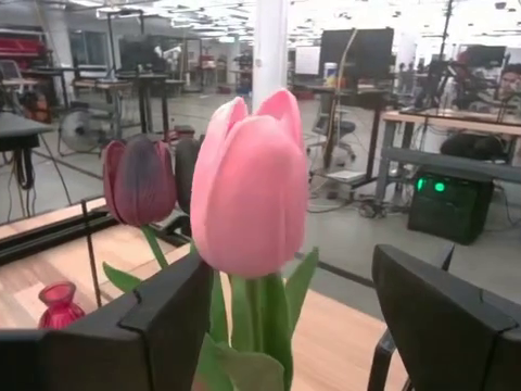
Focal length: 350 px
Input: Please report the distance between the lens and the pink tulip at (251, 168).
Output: 7.9 cm
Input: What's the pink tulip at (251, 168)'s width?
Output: 2.8 cm
